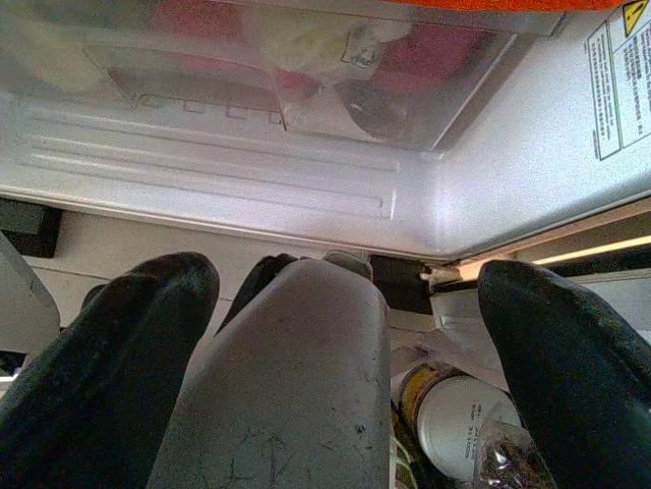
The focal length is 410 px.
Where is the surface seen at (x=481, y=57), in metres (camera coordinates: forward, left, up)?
(0.322, -0.122, 0.142)

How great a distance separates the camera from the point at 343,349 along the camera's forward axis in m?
0.117

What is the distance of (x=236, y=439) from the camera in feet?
0.278

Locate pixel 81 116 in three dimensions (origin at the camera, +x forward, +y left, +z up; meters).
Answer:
(0.470, 0.279, 0.141)

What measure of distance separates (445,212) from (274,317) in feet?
1.160

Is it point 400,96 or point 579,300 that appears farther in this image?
point 400,96

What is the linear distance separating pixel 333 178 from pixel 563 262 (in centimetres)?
25.5

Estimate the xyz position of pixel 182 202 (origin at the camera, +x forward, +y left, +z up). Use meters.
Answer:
(0.463, 0.161, 0.042)

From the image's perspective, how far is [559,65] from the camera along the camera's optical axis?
26.6 centimetres

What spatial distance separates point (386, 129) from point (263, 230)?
0.568ft

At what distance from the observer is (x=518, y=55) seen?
311mm

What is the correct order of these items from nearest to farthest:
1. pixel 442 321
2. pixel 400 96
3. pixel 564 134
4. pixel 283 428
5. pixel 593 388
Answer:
pixel 593 388, pixel 283 428, pixel 564 134, pixel 400 96, pixel 442 321

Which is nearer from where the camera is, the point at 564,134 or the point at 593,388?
the point at 593,388

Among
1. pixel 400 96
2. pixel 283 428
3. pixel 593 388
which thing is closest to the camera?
pixel 593 388

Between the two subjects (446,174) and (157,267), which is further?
(446,174)

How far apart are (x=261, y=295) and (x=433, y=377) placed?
0.990 feet

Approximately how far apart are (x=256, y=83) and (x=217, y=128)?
0.245 ft

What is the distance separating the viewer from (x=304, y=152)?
1.496 ft

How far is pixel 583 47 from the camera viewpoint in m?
0.240

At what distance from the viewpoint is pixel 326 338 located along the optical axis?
0.120 meters

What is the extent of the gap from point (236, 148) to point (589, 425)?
439 mm

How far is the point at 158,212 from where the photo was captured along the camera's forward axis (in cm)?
46.6

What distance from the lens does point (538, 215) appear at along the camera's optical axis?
0.300 m
